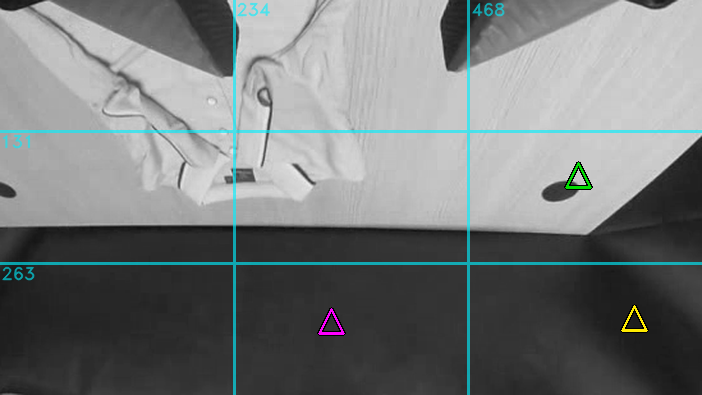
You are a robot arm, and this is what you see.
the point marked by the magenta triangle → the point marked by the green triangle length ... 39.8 cm
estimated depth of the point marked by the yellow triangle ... 49.2 cm
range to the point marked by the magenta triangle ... 51.5 cm
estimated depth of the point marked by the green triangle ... 48.6 cm
